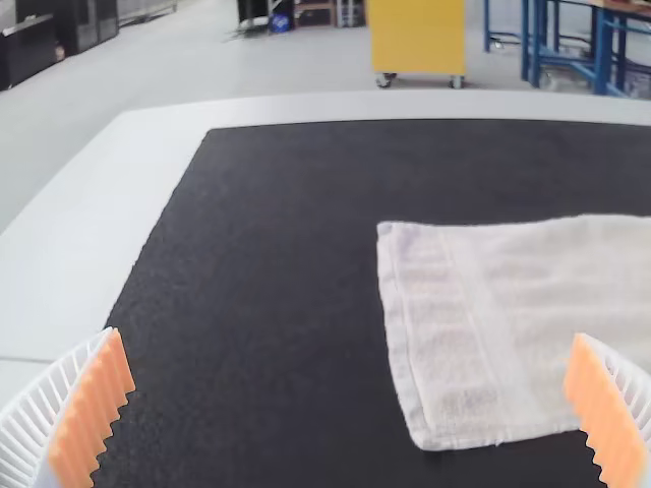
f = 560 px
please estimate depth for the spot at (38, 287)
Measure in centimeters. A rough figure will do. 47
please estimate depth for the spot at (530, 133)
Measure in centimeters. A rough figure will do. 66
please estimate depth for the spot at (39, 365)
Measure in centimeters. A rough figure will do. 37
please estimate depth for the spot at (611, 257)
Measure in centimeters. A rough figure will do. 43
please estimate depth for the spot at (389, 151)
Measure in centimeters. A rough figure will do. 63
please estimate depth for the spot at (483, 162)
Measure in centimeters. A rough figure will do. 59
